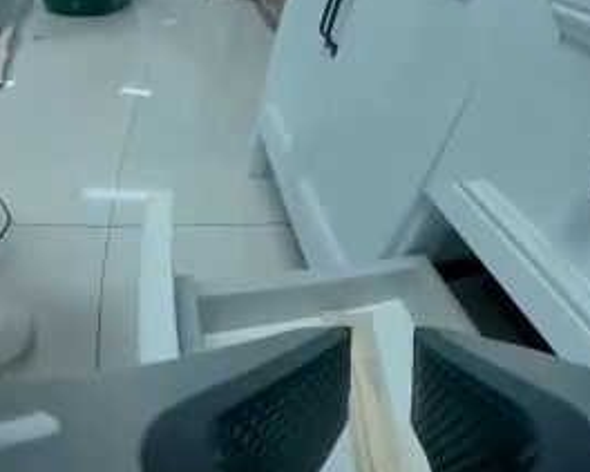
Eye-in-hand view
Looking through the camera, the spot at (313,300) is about 30.9 cm away.
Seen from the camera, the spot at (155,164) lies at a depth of 88.2 cm.
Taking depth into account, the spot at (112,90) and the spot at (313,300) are 115.9 cm apart.
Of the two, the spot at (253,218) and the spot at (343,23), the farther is the spot at (253,218).
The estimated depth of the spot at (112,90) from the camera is 109.1 cm.
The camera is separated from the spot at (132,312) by 60.6 cm.
